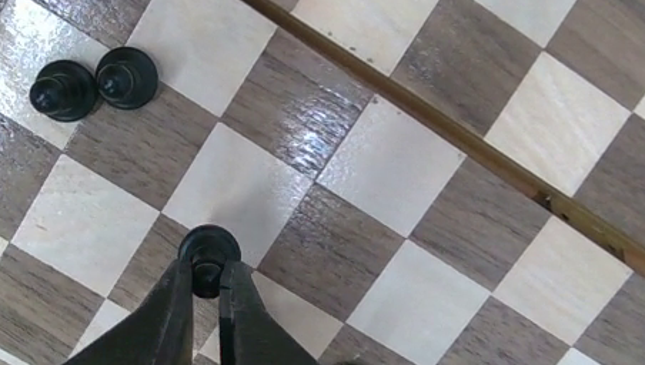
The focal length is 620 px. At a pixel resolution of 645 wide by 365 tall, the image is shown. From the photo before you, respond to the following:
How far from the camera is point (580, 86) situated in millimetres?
173

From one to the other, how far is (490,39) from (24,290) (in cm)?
14.2

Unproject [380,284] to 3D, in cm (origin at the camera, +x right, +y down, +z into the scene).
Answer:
(1.6, 2.9, 17.7)

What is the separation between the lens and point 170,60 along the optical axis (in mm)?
155

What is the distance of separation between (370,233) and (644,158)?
77 millimetres

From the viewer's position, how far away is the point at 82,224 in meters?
0.160

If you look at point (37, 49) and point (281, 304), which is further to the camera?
point (281, 304)

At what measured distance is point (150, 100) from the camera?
15.3 centimetres

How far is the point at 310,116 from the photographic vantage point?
0.163m

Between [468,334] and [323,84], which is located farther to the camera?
[468,334]

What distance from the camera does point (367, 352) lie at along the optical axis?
0.181 meters

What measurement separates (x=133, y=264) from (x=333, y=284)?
56 millimetres

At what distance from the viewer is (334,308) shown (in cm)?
17.6

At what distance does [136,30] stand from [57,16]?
0.066 ft

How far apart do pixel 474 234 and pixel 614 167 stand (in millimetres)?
41

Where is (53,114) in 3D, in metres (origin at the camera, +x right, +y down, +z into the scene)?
(-0.067, -0.017, 0.144)

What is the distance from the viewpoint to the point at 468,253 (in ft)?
0.587

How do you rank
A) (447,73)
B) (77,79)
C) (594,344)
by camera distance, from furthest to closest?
(594,344) > (447,73) > (77,79)

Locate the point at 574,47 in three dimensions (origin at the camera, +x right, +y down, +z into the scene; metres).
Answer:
(0.065, -0.035, 0.171)

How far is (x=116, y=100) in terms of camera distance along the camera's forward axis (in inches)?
5.76

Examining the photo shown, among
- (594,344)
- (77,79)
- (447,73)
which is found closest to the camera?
(77,79)

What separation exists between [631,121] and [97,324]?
156mm

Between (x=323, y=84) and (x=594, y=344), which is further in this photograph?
(x=594, y=344)
